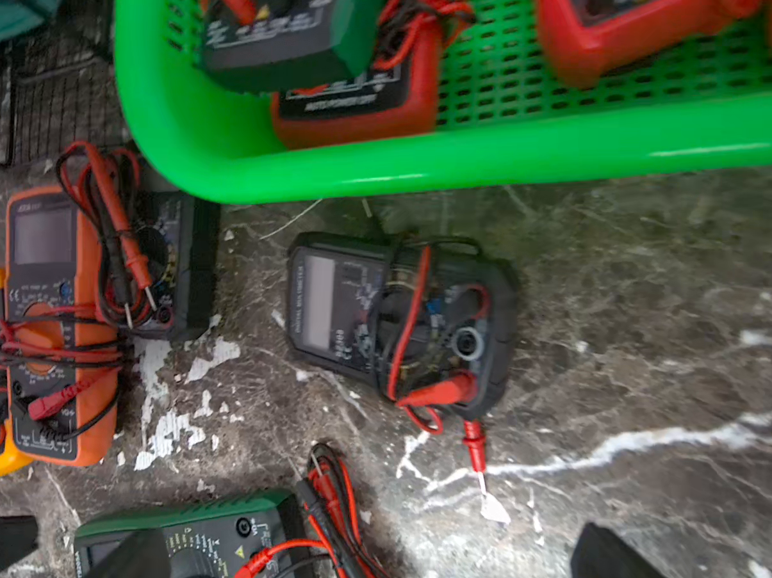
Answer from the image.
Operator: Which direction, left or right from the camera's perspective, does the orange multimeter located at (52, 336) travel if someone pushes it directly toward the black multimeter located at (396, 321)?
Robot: right
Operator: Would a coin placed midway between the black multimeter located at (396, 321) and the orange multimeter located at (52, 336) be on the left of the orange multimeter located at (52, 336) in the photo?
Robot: no
